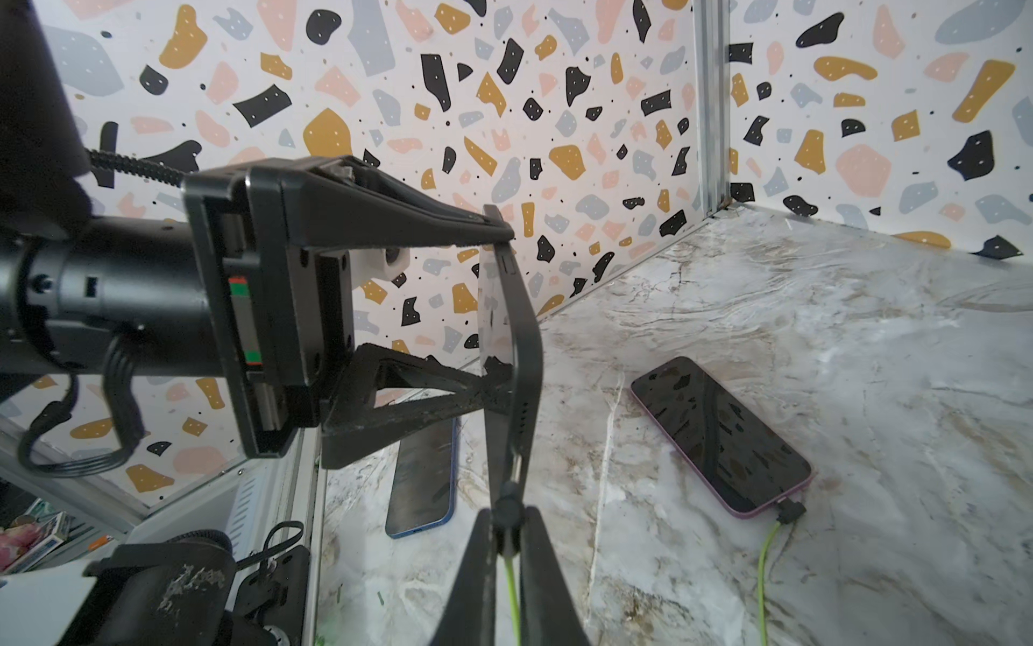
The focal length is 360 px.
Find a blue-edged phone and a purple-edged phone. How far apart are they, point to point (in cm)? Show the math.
Blue-edged phone: at (421, 480), depth ≈ 38.4 cm
Purple-edged phone: at (722, 437), depth ≈ 30.9 cm
Offset across the image ≈ 28.3 cm
Depth offset = 38.4 - 30.9 = 7.5 cm
Total distance = √(offset across the image² + depth offset²) = √(28.3² + 7.5²) = 29.3 cm
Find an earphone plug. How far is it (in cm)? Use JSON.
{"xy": [789, 510], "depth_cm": 25.7}
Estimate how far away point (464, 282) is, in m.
0.560
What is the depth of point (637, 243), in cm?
64.1
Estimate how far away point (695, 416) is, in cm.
33.1
